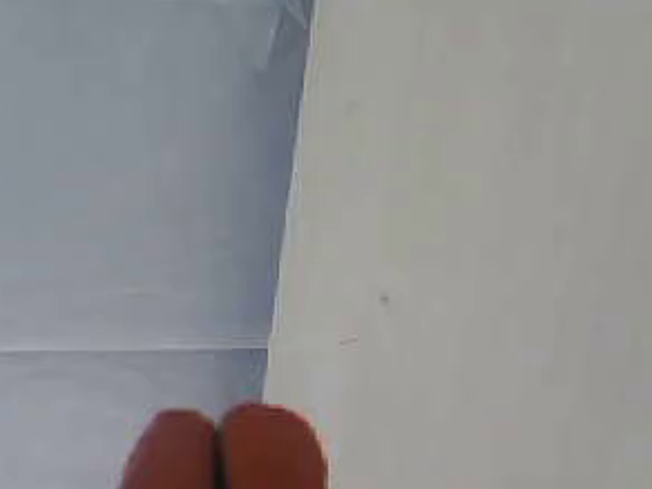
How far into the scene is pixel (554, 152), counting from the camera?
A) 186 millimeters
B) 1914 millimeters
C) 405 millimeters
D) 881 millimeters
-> C
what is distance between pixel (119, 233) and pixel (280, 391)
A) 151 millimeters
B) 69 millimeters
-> A
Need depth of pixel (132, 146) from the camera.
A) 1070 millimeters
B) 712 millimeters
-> B
